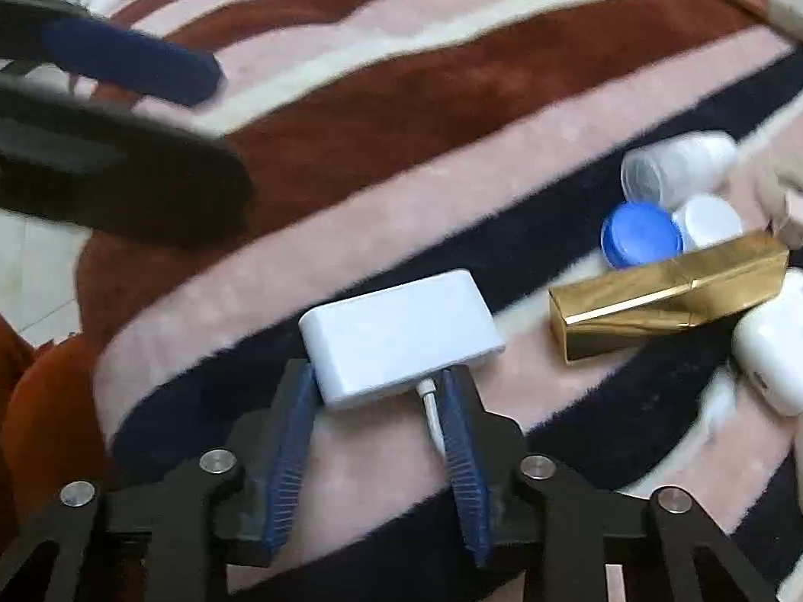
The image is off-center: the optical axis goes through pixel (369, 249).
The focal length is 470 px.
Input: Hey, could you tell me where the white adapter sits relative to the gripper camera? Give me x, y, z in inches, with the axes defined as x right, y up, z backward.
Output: (0.3, -0.8, -4.8)
